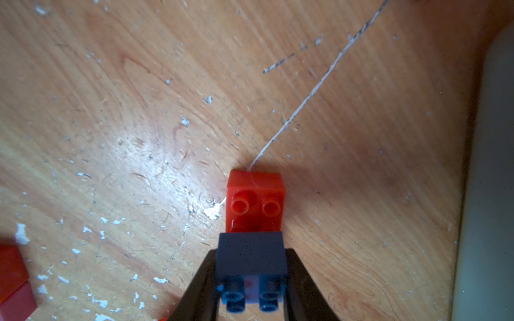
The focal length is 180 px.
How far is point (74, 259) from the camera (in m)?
0.138
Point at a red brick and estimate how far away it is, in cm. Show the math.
Position in the image: (256, 203)
Endpoints: (226, 200), (284, 203)
Size in the image = √((284 - 226)² + (203 - 200)²) = 58 px
True size ≈ 3.0 cm
Depth = focal length · true size / size in the image = 180 · 3.0 / 58 = 9.3 cm
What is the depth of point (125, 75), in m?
0.095
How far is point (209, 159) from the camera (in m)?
0.110
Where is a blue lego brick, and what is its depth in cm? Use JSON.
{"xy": [251, 258], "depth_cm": 7.4}
